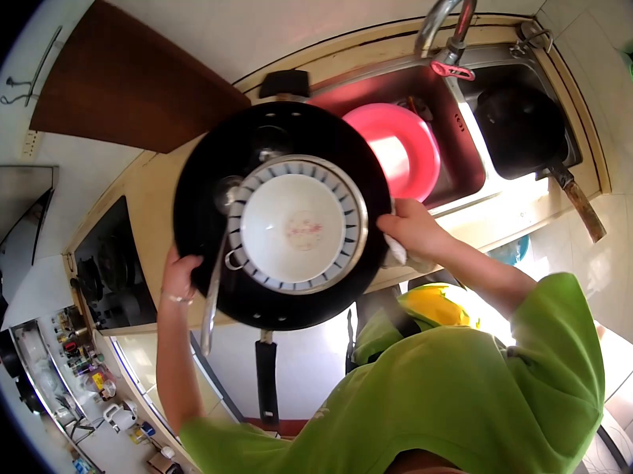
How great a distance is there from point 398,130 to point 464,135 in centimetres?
19.0

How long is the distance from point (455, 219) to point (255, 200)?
39.1cm

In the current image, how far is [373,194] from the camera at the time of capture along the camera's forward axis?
31.2 centimetres

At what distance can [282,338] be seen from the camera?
131.1 centimetres

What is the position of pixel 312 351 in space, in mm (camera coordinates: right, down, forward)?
(-34, 650, 1273)

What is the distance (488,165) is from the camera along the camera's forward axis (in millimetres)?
420

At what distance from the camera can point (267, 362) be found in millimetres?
326

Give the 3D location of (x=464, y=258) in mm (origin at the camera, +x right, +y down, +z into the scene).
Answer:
(173, 27, 247)

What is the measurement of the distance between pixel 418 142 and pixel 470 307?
424 millimetres

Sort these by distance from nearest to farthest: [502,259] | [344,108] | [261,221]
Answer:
[261,221] < [344,108] < [502,259]

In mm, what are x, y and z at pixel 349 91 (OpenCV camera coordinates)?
(74, -355, 517)

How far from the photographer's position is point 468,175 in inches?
19.67

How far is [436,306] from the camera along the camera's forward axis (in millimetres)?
407

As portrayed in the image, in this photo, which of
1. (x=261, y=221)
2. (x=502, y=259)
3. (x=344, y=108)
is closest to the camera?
(x=261, y=221)

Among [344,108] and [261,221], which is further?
[344,108]

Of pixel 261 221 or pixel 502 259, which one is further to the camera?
pixel 502 259

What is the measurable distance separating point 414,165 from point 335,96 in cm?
28.2

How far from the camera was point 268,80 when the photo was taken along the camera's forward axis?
31.2 cm

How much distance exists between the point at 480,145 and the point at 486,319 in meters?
0.371

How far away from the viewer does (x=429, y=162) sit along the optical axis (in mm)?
556

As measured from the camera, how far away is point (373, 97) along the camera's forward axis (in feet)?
1.845

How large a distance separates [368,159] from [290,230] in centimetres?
14.1
